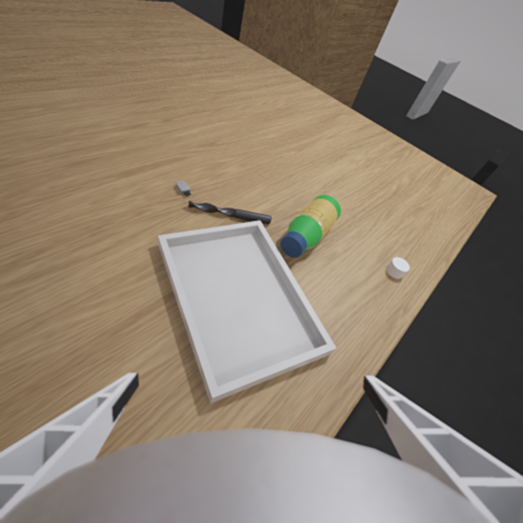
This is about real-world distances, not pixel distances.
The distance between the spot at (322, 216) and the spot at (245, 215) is 3.9 in.
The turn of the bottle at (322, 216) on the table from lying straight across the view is 56°.
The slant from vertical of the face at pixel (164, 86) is 90°.
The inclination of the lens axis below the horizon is 48°.
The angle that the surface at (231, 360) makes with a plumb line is 90°.
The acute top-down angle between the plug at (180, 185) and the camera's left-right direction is 54°.
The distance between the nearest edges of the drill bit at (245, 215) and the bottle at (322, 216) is 1.1 in.
